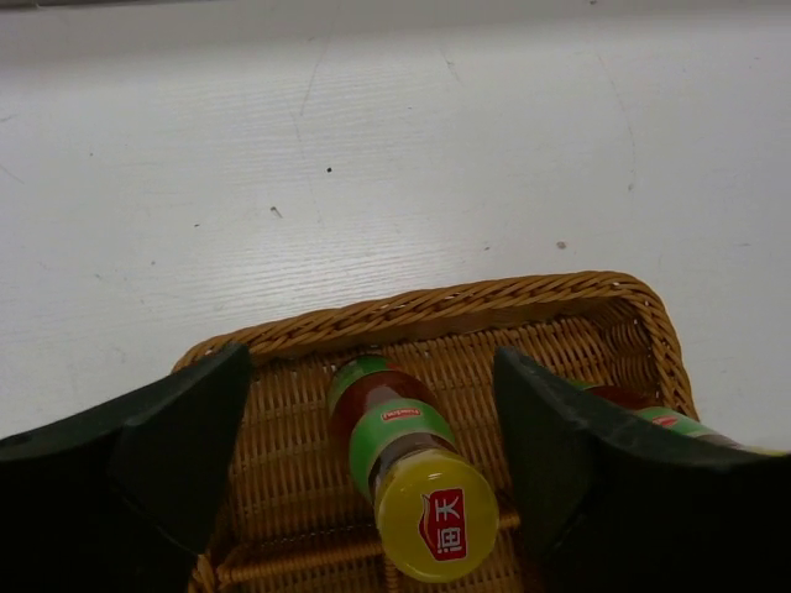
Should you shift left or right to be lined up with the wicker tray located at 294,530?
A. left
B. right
A. left

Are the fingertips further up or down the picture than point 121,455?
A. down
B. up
B. up

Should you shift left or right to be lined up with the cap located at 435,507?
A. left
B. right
B. right

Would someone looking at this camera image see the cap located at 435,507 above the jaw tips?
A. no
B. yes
A. no

